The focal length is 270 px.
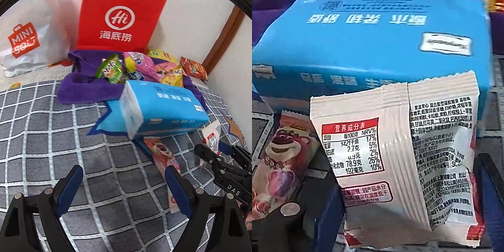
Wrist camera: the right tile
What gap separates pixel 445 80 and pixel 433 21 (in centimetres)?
6.1

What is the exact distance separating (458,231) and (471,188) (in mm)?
22

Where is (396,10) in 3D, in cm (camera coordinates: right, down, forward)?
(1.0, -7.2, 15.5)

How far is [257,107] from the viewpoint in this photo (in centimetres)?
21.1

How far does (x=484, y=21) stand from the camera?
140 mm

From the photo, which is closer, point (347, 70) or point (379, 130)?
point (379, 130)

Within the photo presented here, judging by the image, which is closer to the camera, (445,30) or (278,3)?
(445,30)

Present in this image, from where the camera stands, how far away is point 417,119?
96 millimetres

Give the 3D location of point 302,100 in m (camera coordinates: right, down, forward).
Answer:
(-0.050, -0.016, 0.170)

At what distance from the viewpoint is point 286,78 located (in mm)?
154

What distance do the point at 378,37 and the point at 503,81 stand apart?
10.5 centimetres

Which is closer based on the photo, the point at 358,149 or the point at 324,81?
the point at 358,149

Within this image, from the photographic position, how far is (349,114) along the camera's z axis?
0.344ft

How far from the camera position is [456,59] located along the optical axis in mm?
126

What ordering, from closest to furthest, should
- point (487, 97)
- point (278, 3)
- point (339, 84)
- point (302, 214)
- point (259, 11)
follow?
point (302, 214) < point (487, 97) < point (339, 84) < point (259, 11) < point (278, 3)

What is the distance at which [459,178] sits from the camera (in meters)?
0.102

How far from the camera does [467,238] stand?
0.106 meters

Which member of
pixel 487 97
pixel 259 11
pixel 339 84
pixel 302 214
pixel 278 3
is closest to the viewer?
pixel 302 214

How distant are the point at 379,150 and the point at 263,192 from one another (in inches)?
3.34

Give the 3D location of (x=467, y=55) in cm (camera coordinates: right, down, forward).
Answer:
(4.5, -3.6, 12.6)

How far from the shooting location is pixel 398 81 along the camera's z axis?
0.428 feet

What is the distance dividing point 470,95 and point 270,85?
0.422 ft
